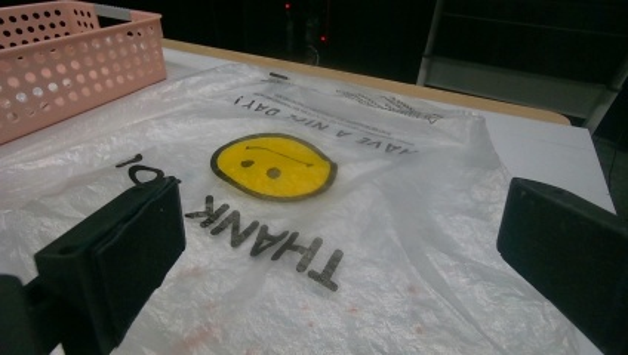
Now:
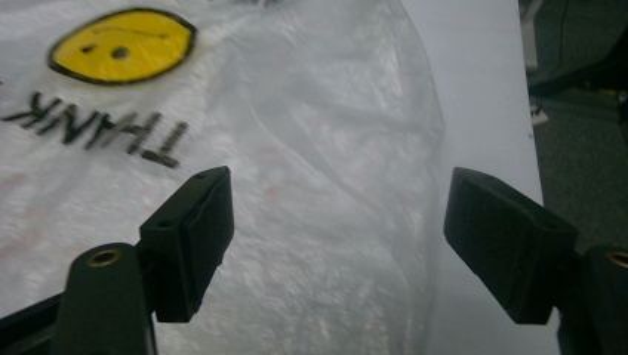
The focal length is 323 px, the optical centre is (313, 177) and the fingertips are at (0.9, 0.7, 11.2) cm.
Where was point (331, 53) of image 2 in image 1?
[451, 205]
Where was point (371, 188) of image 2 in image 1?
[516, 348]
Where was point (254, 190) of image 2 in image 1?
[408, 327]
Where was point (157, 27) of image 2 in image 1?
[300, 154]
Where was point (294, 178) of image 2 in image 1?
[445, 323]
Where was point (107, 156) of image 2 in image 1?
[276, 268]
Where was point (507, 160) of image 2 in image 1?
out of view
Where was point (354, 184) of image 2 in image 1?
[499, 341]
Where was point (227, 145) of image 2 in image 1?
[378, 278]
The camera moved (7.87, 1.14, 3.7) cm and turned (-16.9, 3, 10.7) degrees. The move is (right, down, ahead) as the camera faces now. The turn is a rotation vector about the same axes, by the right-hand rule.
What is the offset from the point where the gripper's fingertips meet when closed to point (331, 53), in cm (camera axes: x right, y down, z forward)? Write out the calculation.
Same point in image 1: (451, 205)
Lens distortion: small
With the camera's turn undone = (451, 205) rotated by (16.9, -3, -10.7) degrees = (429, 84)
Shift in x = 429 - 331 = 98 px
Pixels from centre = 429 - 313 = 116 px
Depth = (focal length * move right - pixels from centre * move ahead) / shift = (323 * 7.87 - 116 * 3.7) / 98 = (2542.01 - 429.2) / 98 = 2112.81 / 98 = 21.6 cm
Right of the camera = (x - centre x) * depth / focal length = (331 - 313) * 21.6 / 323 = 1.2 cm
Down from the camera = (y - centre y) * depth / focal length = (53 - 177) * 21.6 / 323 = -8.3 cm
Offset = (right, down, depth) - fingertips = (1.2, -8.3, 21.6) - (0.9, 0.7, 11.2) = (0.3, -9.0, 10.4) cm
Would the fingertips close on that exact spot? no
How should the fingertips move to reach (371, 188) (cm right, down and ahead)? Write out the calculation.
Same point in image 1: (516, 348)
Lens distortion: small
With the camera's turn undone = (516, 348) rotated by (16.9, -3, -10.7) degrees = (494, 204)
Shift in x = 494 - 371 = 123 px
Pixels from centre = 494 - 313 = 181 px
Depth = (focal length * move right - pixels from centre * move ahead) / shift = (323 * 7.87 - 181 * 3.7) / 123 = (2542.01 - 669.7) / 123 = 1872.31 / 123 = 15.2 cm
Right of the camera = (x - centre x) * depth / focal length = (371 - 313) * 15.2 / 323 = 2.7 cm
Down from the camera = (y - centre y) * depth / focal length = (188 - 177) * 15.2 / 323 = 0.5 cm
Offset = (right, down, depth) - fingertips = (2.7, 0.5, 15.2) - (0.9, 0.7, 11.2) = (1.8, -0.2, 4.0) cm
Would the fingertips close on that exact spot? no
